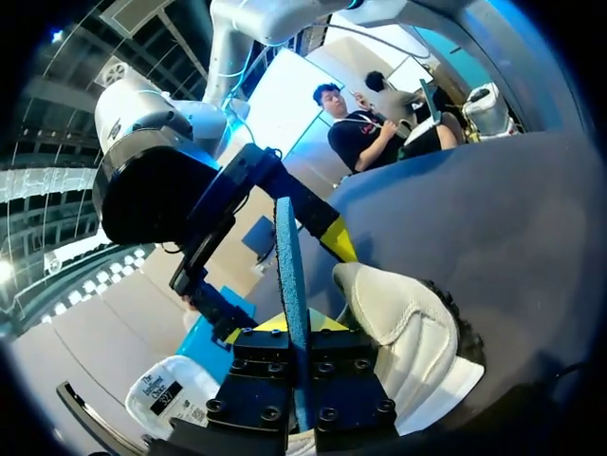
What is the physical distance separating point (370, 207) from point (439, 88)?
7.300ft

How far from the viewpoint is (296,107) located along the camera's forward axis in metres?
1.515

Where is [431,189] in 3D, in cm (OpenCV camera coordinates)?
(21.2, -7.0, 27.4)

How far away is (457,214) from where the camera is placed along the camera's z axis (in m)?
0.192

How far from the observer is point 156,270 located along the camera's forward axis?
6.742ft

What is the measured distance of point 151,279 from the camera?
1.968 metres

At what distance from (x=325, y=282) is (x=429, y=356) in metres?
0.317

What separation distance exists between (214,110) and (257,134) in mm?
1780

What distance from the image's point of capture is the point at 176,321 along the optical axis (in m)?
1.840

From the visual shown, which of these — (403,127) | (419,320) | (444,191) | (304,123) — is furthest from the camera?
(304,123)

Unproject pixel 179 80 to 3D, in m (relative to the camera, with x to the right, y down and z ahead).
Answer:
(-2.847, -3.548, 2.989)

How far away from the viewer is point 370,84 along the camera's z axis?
1.470m

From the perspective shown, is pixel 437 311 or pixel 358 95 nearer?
pixel 437 311

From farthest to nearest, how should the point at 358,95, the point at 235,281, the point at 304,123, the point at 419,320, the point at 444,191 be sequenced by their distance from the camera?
the point at 235,281 > the point at 304,123 > the point at 358,95 > the point at 444,191 > the point at 419,320

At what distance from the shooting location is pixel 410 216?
28.6 centimetres

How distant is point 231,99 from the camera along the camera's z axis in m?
0.500

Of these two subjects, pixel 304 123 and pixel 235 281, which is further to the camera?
pixel 235 281

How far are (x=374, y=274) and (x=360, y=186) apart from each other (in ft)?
1.946

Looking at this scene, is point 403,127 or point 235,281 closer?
point 403,127

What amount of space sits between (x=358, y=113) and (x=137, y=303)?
2785 mm

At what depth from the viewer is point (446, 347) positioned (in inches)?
2.73

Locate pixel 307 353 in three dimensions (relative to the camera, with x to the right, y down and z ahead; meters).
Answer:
(0.002, 0.047, 0.068)

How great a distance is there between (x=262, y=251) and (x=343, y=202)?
1.176 meters
